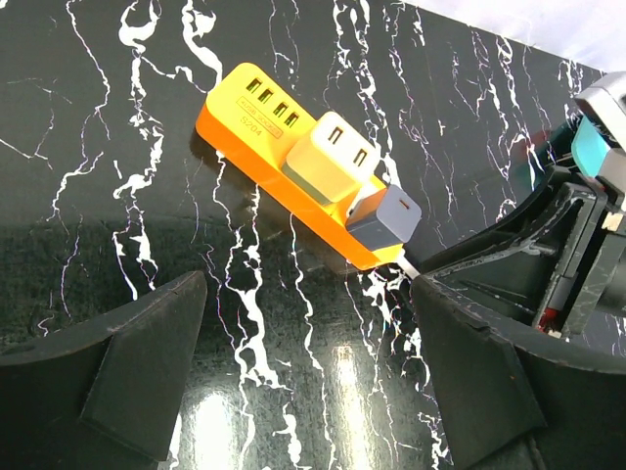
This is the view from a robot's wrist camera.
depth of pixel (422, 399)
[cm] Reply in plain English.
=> Close to 28.3 centimeters.
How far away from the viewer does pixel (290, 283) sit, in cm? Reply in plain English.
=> 25.5 centimeters or so.
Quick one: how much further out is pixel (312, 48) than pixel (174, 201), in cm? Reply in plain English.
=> Around 7.5 centimeters, I think.
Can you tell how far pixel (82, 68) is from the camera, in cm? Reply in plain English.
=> Around 22.4 centimeters.
